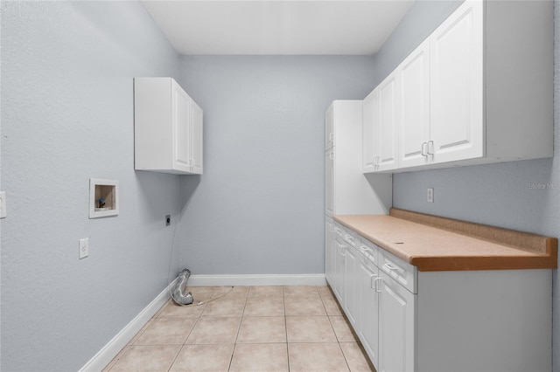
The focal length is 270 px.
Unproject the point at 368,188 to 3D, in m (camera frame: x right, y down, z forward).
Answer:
(0.96, 0.02, 2.94)

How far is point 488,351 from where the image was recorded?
1.23m

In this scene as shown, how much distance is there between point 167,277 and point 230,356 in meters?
1.35

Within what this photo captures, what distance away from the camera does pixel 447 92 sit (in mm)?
1480

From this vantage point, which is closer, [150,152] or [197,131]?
[150,152]

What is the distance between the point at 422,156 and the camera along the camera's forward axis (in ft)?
5.73

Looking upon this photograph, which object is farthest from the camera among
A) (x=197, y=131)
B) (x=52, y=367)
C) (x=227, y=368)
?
(x=197, y=131)

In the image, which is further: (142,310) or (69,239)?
(142,310)

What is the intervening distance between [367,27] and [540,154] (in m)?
2.22

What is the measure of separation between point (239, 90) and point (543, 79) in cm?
283

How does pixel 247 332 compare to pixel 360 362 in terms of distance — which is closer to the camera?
pixel 360 362

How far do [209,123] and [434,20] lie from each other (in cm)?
248

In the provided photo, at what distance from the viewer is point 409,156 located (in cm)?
193

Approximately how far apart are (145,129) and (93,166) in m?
0.67

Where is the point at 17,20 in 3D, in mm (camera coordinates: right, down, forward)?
(-1207, -764, 1257)

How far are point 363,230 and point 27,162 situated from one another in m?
1.96

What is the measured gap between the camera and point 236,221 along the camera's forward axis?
11.2 feet

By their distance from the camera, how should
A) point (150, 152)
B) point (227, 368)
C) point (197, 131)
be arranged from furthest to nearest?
1. point (197, 131)
2. point (150, 152)
3. point (227, 368)

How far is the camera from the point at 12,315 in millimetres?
1229

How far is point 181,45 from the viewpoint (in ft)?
10.5

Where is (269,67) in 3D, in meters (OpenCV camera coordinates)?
(-0.13, -1.48, 3.40)

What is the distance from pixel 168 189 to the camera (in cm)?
304

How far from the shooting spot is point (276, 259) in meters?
3.42
